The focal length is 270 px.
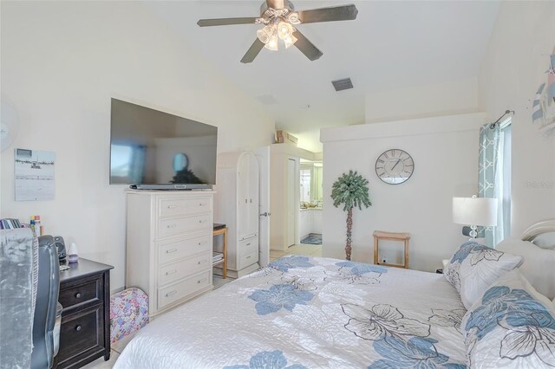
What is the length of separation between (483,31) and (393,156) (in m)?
1.73

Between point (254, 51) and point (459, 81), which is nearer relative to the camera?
point (254, 51)

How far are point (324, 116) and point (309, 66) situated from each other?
1.56 metres

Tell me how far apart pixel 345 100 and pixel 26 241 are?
181 inches

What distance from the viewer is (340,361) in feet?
3.31

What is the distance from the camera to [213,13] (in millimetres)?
3156

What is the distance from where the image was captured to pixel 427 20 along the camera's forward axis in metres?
2.91

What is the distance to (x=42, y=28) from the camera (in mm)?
2260

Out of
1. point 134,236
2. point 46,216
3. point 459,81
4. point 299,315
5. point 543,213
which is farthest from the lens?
point 459,81

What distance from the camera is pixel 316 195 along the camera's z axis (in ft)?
25.3

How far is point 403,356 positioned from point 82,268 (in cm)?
217

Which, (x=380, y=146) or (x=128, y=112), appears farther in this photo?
(x=380, y=146)

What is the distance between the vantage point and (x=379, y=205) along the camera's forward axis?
411cm

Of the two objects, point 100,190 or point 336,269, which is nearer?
point 336,269

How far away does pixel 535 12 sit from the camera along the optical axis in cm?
181

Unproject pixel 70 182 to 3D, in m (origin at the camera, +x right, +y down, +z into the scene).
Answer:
(-1.89, -0.02, 2.47)

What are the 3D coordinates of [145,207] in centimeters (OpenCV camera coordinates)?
(-133, 23, 272)

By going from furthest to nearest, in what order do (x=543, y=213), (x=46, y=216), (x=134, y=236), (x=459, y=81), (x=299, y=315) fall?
1. (x=459, y=81)
2. (x=134, y=236)
3. (x=46, y=216)
4. (x=543, y=213)
5. (x=299, y=315)

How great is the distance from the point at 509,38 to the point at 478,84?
1.65m

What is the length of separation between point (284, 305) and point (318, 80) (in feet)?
11.8

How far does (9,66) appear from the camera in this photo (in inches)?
82.0

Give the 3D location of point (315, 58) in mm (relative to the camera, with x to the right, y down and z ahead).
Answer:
(331, -1108, 2375)

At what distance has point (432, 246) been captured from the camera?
12.4 feet
